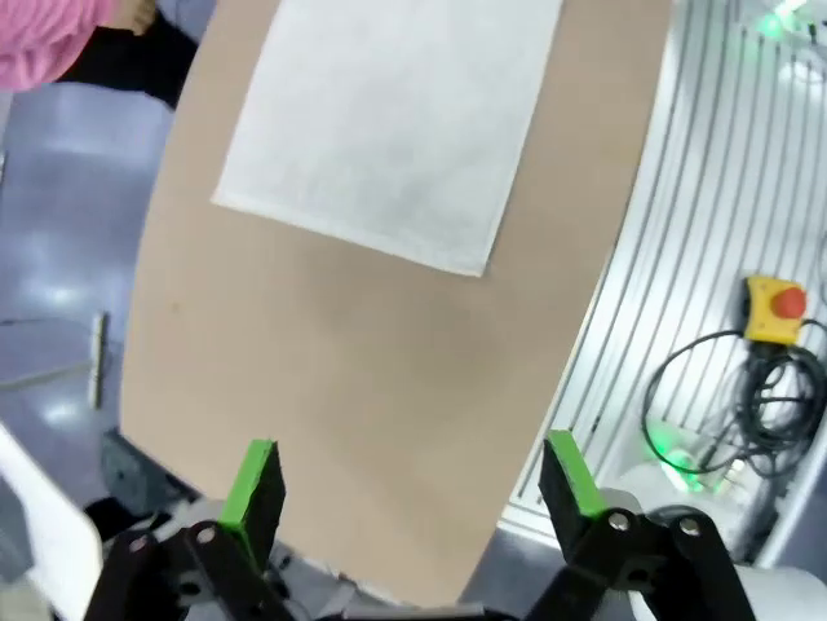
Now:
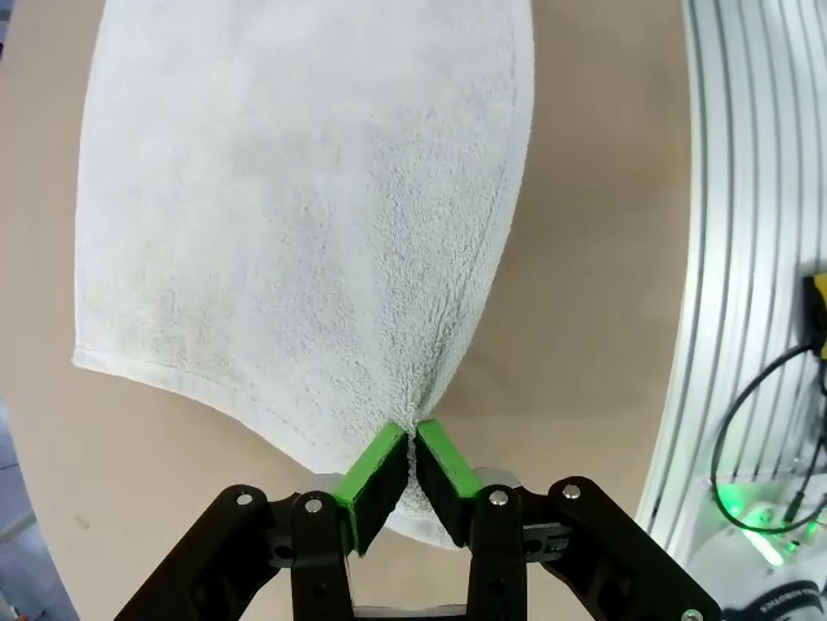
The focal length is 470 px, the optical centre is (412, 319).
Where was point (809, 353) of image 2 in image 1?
[739, 339]
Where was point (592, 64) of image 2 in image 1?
[591, 91]
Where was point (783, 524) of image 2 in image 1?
[697, 469]
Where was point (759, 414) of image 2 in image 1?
[689, 375]
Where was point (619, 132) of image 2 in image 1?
[597, 129]
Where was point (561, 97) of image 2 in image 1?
[569, 105]
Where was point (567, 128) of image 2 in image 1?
[568, 121]
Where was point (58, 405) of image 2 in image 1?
[202, 217]
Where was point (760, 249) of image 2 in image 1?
[709, 248]
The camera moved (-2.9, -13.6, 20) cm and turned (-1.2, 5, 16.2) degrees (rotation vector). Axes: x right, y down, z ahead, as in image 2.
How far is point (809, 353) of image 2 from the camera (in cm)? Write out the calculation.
Same point in image 1: (739, 339)
Lens distortion: too large to triangulate
Depth ~ 36.2 cm
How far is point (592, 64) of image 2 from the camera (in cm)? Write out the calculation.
Same point in image 1: (591, 91)
Lens distortion: too large to triangulate
Depth ~ 22.9 cm
